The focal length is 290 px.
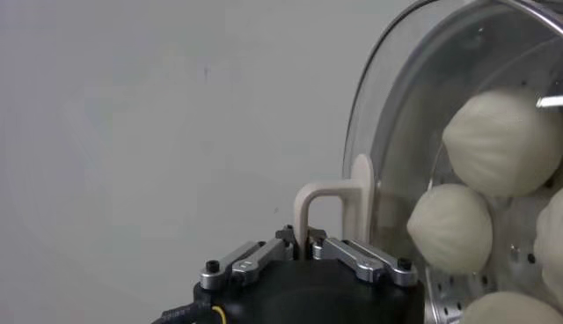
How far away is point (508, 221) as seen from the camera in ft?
0.722

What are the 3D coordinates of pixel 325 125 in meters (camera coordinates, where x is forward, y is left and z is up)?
(0.488, -0.069, 0.066)

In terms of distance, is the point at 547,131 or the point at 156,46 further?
the point at 156,46

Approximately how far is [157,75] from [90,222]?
28.7cm

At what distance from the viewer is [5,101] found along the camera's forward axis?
0.500m

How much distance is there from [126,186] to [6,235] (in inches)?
9.28

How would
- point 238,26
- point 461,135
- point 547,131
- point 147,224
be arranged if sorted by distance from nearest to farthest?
point 547,131, point 461,135, point 238,26, point 147,224

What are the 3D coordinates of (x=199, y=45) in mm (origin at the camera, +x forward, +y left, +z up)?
(478, 141, 198)

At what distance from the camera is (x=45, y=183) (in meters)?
0.507

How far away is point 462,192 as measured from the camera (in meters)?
0.243

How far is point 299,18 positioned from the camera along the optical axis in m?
0.470

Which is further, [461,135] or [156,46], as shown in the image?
[156,46]

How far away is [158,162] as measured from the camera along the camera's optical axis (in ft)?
1.638

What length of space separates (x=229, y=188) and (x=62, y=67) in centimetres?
35.4

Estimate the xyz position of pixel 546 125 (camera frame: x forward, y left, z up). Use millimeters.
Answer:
(183, -168, 25)

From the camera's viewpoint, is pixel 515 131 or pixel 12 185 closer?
pixel 515 131

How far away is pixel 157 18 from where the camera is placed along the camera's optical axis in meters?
0.480

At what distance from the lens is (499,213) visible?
8.94 inches

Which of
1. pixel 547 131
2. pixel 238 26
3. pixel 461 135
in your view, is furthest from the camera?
pixel 238 26

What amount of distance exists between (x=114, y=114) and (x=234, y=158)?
221 millimetres

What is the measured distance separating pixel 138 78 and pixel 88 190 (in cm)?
21.6

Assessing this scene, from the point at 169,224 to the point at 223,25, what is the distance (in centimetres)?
35.2

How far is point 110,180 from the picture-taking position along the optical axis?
1.655 ft
